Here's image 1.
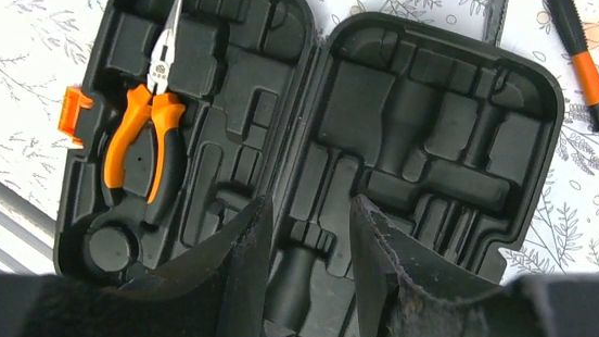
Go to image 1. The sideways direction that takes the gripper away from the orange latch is right.
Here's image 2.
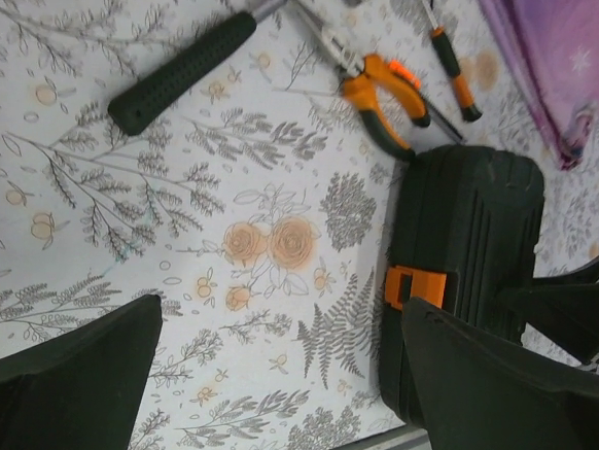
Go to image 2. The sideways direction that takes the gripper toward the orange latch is right.
